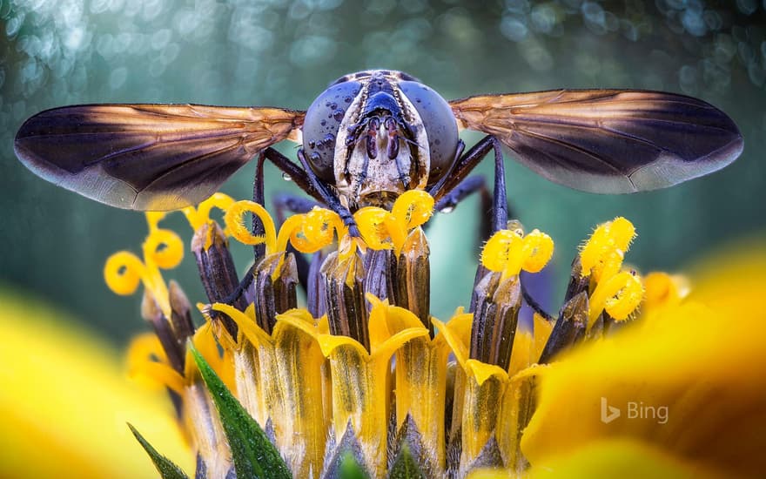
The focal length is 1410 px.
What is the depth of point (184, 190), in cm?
3.7
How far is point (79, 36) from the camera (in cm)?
4.2
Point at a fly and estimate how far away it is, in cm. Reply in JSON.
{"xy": [380, 143], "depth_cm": 3.5}
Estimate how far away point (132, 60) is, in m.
0.045
